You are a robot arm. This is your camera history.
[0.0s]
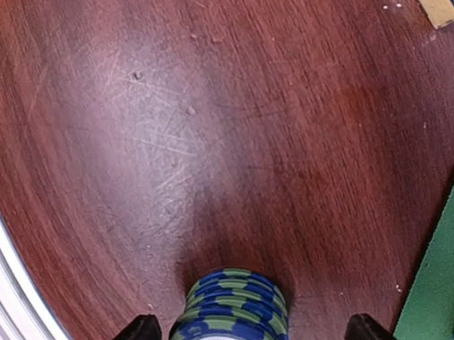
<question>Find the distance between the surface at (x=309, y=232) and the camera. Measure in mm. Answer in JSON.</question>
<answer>{"estimate_mm": 103}</answer>
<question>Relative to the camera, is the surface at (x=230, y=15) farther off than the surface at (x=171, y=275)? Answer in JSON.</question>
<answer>{"estimate": false}</answer>
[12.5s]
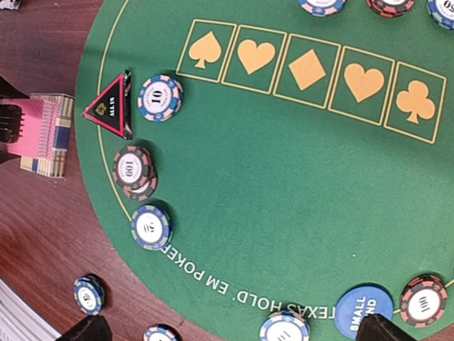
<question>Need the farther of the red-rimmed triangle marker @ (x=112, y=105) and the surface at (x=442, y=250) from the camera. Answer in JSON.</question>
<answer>{"estimate": "red-rimmed triangle marker @ (x=112, y=105)"}</answer>
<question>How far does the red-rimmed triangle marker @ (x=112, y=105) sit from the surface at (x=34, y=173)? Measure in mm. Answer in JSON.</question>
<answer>{"estimate_mm": 154}</answer>
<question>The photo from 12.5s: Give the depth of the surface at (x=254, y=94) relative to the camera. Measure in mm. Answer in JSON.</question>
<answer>{"estimate_mm": 243}</answer>
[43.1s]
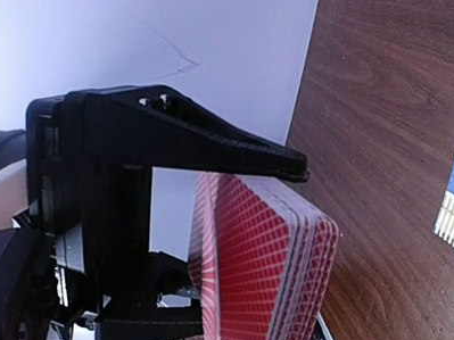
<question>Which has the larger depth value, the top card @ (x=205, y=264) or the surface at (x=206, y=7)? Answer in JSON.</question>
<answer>{"estimate": "surface at (x=206, y=7)"}</answer>
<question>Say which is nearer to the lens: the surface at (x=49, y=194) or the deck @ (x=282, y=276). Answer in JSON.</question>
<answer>{"estimate": "deck @ (x=282, y=276)"}</answer>
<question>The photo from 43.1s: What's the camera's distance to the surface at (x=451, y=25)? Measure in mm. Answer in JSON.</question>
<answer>{"estimate_mm": 260}</answer>
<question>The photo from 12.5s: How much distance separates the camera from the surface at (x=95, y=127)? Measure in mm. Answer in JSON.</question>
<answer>{"estimate_mm": 294}</answer>
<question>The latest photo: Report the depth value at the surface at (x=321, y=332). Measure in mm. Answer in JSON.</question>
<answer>{"estimate_mm": 425}</answer>
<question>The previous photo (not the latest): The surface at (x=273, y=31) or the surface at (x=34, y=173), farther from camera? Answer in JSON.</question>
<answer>{"estimate": "surface at (x=34, y=173)"}</answer>
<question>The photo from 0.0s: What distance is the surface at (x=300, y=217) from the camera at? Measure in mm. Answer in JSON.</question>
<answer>{"estimate_mm": 102}</answer>
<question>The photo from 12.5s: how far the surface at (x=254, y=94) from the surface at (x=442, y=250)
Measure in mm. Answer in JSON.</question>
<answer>{"estimate_mm": 198}</answer>
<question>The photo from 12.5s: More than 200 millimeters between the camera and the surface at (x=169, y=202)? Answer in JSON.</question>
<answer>{"estimate": true}</answer>
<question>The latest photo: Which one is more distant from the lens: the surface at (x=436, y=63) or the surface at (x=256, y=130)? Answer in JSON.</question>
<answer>{"estimate": "surface at (x=256, y=130)"}</answer>
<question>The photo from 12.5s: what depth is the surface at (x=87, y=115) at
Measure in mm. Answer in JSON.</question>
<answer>{"estimate_mm": 286}</answer>
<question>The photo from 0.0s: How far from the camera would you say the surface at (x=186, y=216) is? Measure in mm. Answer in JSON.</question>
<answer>{"estimate_mm": 108}</answer>
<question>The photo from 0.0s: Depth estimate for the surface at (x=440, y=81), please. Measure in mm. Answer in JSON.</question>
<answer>{"estimate_mm": 86}</answer>
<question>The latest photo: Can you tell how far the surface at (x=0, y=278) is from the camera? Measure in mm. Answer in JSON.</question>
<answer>{"estimate_mm": 77}</answer>
